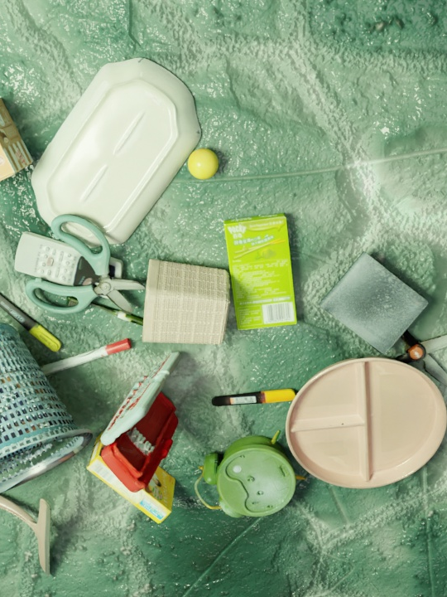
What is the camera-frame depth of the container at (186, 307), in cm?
103.0
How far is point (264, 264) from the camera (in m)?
1.035
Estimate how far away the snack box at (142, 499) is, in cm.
113.1
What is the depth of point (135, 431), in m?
0.980
